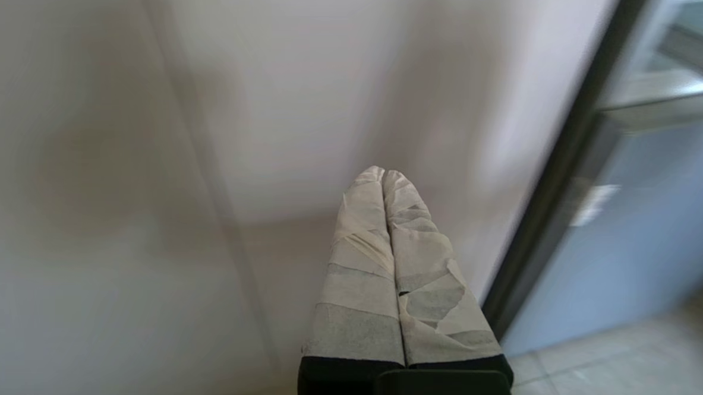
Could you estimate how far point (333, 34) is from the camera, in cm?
42.5
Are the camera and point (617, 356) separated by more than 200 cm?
No.
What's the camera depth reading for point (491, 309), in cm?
101.2
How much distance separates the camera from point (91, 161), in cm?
45.2
